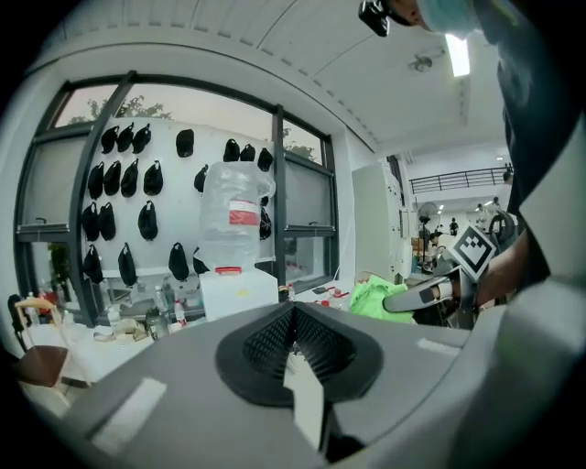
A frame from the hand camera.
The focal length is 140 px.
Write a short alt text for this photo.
A fisheye view of a cluttered workroom with a large clear water jug in front of a board hung with black bags.
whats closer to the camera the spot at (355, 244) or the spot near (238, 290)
the spot near (238, 290)
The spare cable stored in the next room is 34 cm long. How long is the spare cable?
34 cm
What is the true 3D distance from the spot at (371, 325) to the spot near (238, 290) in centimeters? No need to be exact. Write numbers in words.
forty-eight centimetres
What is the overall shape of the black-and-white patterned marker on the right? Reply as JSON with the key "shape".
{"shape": "square"}
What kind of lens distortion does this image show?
Fisheye distortion with dark corners
